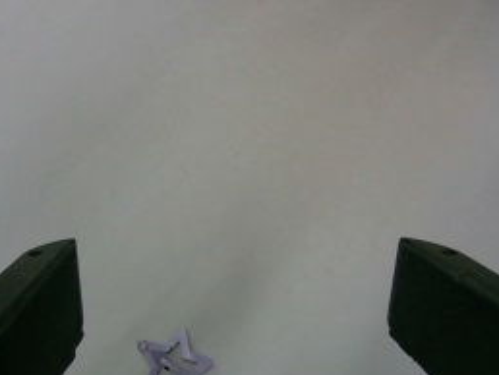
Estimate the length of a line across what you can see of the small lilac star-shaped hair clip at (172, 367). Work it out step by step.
Actual size ~ 2.5 cm
Edges: (150, 370), (211, 364)
Size in pixels = sqrt((211 - 150)**2 + (370 - 364)**2) = 61 px
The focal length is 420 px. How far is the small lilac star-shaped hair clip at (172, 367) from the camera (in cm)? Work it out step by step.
Distance = focal length * actual size / size in pixels = 420 * 2.5 / 61 = 17.2 cm
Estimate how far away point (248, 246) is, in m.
0.19
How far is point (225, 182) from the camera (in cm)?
19.5
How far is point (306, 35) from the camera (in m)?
0.22
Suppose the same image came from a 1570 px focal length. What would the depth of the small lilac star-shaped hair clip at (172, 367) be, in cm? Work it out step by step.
Distance = focal length * actual size / size in pixels = 1570 * 2.5 / 61 = 64.3 cm
